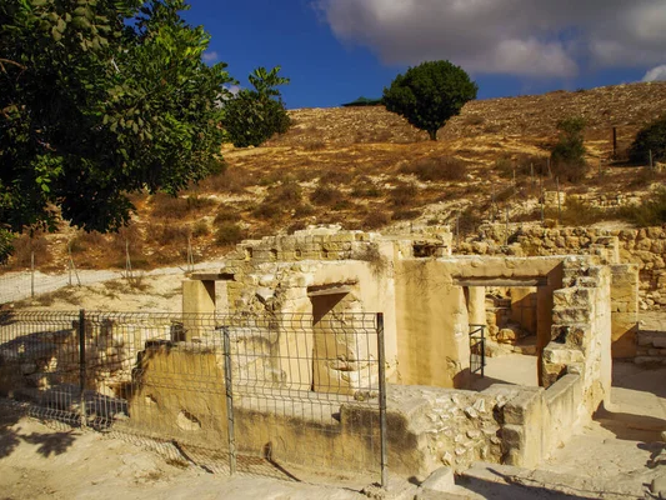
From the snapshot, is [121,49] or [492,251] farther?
[492,251]

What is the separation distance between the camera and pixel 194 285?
45.8 ft

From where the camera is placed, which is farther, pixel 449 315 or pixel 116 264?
pixel 116 264

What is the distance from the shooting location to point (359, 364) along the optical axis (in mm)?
9745

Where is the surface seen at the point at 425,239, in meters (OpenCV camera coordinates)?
(1.98, -0.23, 12.64)

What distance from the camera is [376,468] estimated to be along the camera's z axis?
5850 mm

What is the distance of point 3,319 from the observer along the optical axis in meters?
11.8

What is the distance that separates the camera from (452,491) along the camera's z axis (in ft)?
16.8

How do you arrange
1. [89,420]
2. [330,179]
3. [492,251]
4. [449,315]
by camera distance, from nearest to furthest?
1. [89,420]
2. [449,315]
3. [492,251]
4. [330,179]

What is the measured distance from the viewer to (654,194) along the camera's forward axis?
22045mm

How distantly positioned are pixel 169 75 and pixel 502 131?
45.8 metres

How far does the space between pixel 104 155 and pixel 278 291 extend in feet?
11.1

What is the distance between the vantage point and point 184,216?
32.4 meters

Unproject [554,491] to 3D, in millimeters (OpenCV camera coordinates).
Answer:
(1898, 2077, 5075)

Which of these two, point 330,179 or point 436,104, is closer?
point 330,179

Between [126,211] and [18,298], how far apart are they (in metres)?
14.4

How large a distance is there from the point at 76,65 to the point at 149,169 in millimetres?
1346

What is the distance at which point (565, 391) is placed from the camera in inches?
304

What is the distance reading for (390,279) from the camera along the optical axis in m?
11.4

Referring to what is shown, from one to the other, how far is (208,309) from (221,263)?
39.3ft

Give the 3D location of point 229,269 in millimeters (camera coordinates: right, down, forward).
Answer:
(-2286, 427, 12862)

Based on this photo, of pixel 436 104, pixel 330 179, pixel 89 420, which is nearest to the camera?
pixel 89 420

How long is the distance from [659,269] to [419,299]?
1031 centimetres
